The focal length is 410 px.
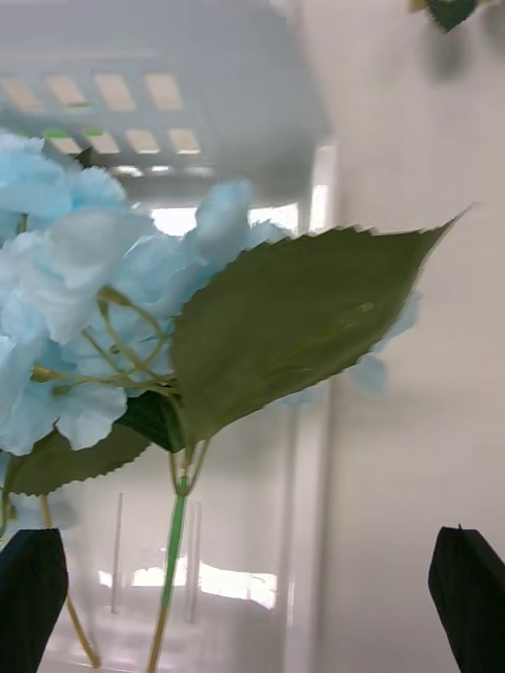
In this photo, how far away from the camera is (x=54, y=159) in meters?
0.215

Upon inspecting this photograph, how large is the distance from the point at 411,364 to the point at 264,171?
0.148 metres

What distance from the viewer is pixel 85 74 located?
0.188 metres

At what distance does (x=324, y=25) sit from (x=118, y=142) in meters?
0.159

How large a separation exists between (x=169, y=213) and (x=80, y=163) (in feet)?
0.199

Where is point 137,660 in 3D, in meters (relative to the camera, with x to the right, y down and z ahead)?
(-0.069, 0.199, 0.249)

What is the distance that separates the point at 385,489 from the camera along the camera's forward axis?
250mm

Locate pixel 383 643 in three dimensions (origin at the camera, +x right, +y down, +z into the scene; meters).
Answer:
(0.080, 0.185, 0.246)

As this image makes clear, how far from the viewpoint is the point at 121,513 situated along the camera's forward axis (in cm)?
25.7

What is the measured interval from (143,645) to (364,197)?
12.23 inches

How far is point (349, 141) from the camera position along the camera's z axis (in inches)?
10.36

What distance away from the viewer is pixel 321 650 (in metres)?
0.249

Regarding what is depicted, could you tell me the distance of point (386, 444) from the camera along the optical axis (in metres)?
0.251

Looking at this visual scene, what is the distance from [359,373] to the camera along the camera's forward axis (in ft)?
0.836

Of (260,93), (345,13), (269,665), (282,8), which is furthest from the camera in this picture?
(345,13)

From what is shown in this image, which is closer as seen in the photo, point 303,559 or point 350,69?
point 303,559

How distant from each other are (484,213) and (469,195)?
0.015 metres

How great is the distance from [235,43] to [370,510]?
0.837 ft

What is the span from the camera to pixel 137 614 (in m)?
0.252

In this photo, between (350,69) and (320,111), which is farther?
(350,69)

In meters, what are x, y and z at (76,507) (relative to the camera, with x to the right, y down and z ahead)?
(-0.110, 0.108, 0.259)

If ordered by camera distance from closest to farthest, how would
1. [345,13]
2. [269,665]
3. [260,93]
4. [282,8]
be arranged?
[282,8]
[260,93]
[269,665]
[345,13]

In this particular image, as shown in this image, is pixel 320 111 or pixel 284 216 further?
pixel 284 216
